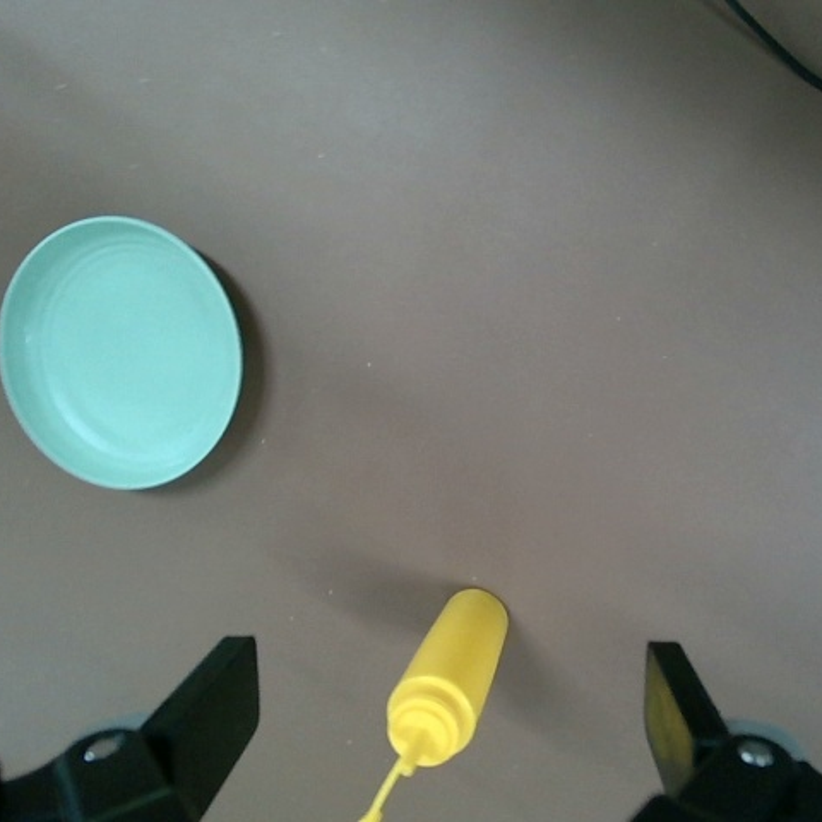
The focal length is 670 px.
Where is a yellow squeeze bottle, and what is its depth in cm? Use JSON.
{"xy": [434, 709], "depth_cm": 34.3}
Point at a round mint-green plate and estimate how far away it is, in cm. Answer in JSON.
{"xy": [117, 329], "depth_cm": 50.2}
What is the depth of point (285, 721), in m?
0.525
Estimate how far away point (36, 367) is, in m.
0.511
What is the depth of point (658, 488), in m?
0.454
